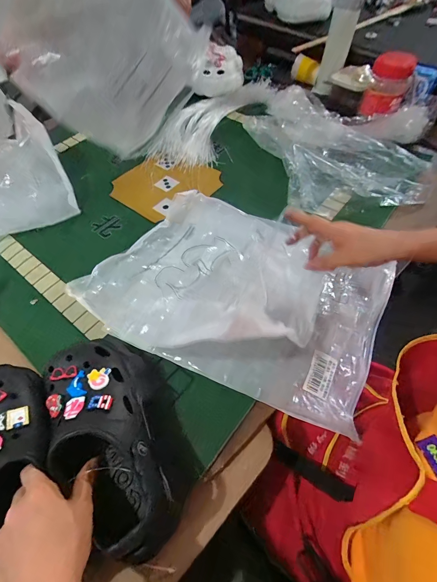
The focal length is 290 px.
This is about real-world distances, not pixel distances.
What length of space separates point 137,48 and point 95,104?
13.7cm

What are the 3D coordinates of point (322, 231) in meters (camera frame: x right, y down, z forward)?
(0.142, -0.081, 0.391)

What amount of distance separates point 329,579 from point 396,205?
0.615m

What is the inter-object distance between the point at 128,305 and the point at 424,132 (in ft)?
2.764

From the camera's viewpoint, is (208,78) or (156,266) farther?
(208,78)

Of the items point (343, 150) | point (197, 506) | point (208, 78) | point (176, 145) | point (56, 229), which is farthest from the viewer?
point (208, 78)

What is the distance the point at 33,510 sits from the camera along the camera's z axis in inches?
9.64

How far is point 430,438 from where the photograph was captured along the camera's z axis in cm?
21.2

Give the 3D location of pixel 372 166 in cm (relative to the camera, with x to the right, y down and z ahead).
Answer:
(34.4, -27.9, 64.1)

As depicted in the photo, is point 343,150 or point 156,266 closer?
point 156,266

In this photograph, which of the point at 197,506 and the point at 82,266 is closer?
the point at 197,506

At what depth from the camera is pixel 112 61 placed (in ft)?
1.875

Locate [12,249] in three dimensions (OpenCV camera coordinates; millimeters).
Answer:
(-409, -82, 570)

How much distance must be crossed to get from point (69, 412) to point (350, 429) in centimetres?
34.8

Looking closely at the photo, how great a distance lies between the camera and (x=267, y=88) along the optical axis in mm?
894

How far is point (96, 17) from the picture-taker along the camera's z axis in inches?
20.20

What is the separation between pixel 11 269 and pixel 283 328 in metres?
0.510

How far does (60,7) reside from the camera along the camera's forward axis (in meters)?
0.485

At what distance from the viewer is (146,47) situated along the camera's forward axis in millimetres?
580

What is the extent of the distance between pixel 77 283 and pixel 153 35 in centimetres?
51.1

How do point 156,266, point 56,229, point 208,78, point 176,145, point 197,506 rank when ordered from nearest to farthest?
point 197,506 < point 156,266 < point 56,229 < point 176,145 < point 208,78

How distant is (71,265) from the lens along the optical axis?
0.527m

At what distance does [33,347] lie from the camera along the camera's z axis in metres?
0.451
